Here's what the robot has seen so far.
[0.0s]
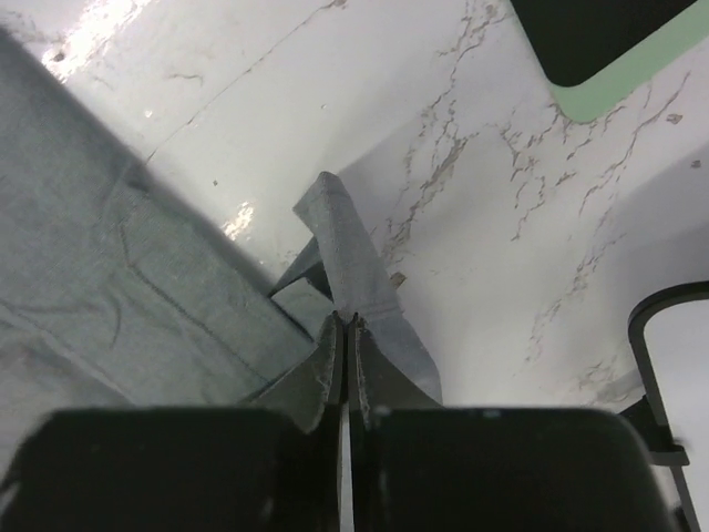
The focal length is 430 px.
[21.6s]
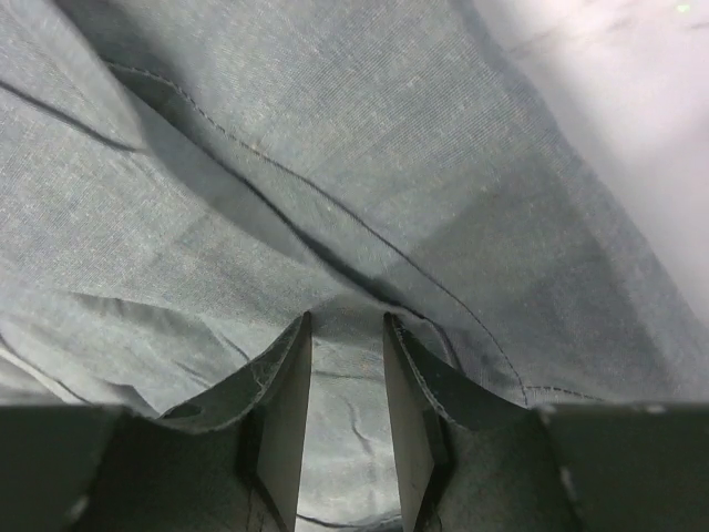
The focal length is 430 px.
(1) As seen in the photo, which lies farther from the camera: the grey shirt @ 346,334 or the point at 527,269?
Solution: The grey shirt @ 346,334.
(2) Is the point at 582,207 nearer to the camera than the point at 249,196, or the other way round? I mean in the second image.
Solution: The point at 582,207.
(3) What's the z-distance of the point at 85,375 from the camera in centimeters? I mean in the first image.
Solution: ~21.3 cm.
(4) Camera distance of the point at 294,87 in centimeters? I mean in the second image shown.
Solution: ~11.0 cm.
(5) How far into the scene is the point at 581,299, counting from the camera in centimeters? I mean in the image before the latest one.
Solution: ~22.6 cm.
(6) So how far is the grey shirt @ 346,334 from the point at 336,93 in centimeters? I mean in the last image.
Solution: ~8.0 cm.
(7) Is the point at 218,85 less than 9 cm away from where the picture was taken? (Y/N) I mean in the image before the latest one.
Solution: N.
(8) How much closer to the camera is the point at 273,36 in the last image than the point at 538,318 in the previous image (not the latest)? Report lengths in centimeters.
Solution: 12.5 cm.
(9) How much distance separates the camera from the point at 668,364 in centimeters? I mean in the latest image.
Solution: ~11.8 cm.
